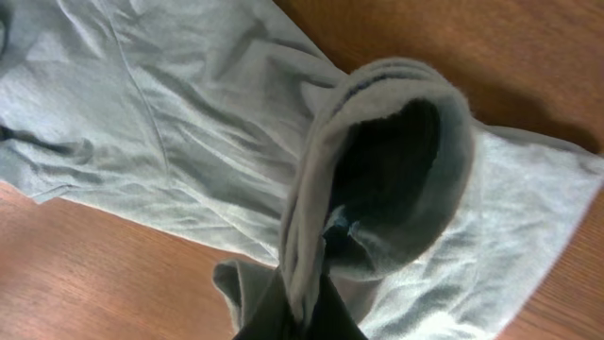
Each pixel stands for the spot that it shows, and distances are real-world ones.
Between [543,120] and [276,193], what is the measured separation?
0.169 metres

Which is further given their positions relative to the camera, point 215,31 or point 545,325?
point 545,325

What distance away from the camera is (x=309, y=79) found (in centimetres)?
18.3

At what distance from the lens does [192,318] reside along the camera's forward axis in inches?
10.34

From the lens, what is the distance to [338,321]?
6.0 cm

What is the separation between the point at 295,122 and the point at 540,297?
0.219m

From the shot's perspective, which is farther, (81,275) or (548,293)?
(81,275)

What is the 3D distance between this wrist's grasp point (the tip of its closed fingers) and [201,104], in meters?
0.129

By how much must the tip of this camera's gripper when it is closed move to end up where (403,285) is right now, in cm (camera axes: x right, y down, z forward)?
(7.3, 4.7, 11.9)

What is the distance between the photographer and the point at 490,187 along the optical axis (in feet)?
0.630

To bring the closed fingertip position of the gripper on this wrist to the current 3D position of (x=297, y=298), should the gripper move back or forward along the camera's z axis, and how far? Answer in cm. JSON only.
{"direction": "back", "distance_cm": 2.4}

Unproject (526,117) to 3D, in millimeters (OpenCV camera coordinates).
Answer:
(136, -31, 182)

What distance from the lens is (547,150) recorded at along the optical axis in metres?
0.180

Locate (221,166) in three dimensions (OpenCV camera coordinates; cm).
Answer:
(-5.1, -0.2, 20.1)

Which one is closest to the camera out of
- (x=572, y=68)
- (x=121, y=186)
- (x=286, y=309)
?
(x=286, y=309)

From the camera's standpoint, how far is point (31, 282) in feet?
0.884

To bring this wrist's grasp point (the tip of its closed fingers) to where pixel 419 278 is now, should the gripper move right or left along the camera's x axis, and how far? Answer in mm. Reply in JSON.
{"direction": "right", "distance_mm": 84}

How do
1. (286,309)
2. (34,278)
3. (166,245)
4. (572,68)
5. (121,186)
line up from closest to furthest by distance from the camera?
(286,309) < (572,68) < (121,186) < (166,245) < (34,278)

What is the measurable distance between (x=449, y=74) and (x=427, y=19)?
3.4 cm

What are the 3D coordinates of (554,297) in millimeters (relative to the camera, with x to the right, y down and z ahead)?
(185, 93, 220)

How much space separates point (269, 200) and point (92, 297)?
0.643ft

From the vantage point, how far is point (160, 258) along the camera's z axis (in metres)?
0.246

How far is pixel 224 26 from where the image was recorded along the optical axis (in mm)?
180

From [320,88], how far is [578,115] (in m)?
0.153

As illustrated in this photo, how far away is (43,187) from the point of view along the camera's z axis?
0.212 m

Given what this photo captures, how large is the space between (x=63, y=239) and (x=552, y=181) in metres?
0.361

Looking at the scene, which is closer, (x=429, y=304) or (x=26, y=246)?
(x=429, y=304)
